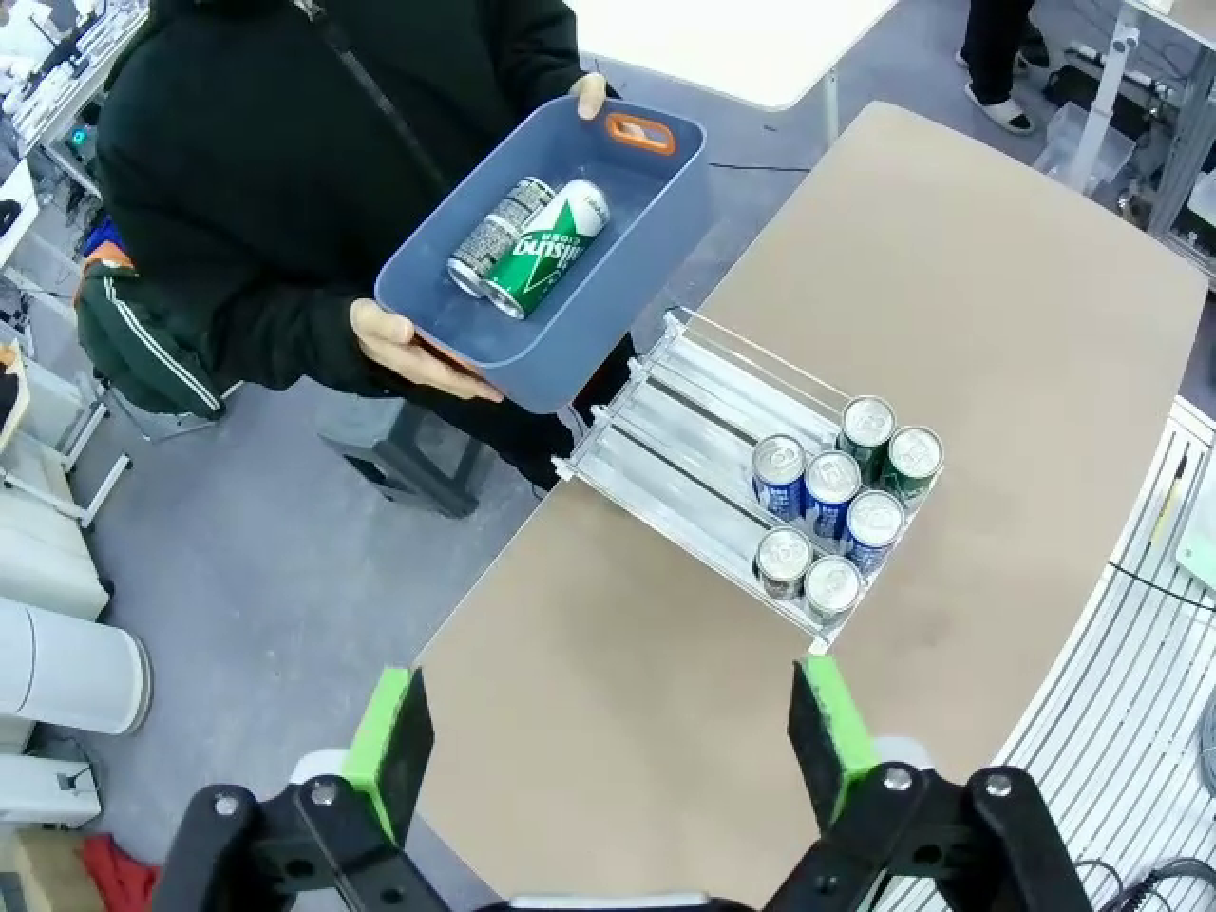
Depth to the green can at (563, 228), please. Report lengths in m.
0.571 meters.
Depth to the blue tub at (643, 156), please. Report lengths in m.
0.608 meters.
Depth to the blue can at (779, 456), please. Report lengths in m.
0.624 meters.
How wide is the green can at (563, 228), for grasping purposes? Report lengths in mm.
51 millimeters.
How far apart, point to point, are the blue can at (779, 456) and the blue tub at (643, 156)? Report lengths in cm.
31.3 centimeters.
